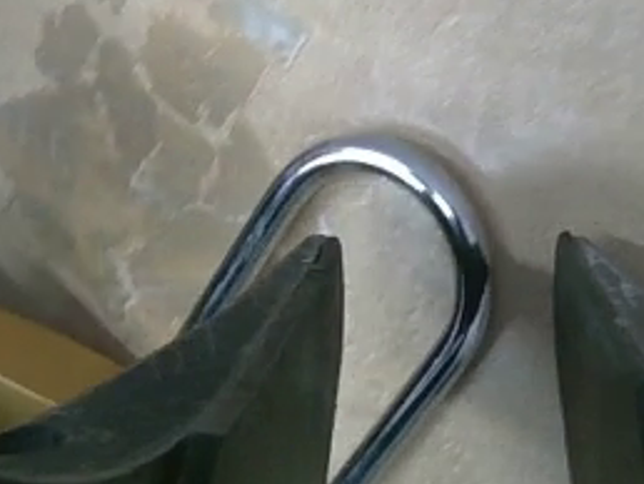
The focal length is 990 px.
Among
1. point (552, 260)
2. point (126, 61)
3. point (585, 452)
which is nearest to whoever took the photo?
point (585, 452)

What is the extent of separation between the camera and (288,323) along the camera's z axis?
0.356 ft

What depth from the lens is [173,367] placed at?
0.318ft

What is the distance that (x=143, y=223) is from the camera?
0.206 m

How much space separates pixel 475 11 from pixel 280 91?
0.138 feet

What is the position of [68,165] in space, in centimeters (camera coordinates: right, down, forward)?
(-5.3, -1.7, 21.6)

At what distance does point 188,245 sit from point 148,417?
117mm

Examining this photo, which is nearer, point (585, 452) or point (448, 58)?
point (585, 452)

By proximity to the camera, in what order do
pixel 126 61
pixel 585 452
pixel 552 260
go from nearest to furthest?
pixel 585 452 < pixel 552 260 < pixel 126 61

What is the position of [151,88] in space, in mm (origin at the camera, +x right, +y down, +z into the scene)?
(-33, -30, 197)

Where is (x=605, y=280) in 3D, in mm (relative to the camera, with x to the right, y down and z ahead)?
(35, 5, 118)

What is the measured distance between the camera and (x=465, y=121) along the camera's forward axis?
0.515ft

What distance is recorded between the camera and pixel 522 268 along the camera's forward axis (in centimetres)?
15.6

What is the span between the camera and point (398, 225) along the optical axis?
0.554ft

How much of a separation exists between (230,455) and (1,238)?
16.9cm

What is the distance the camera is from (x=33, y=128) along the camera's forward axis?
0.221 metres

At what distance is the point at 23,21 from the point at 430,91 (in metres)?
0.102

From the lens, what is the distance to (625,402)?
86 millimetres

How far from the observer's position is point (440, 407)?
0.171 m

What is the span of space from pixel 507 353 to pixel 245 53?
7.2cm

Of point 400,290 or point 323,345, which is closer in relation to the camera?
point 323,345

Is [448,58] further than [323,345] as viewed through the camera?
Yes

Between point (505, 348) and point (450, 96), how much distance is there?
0.042m
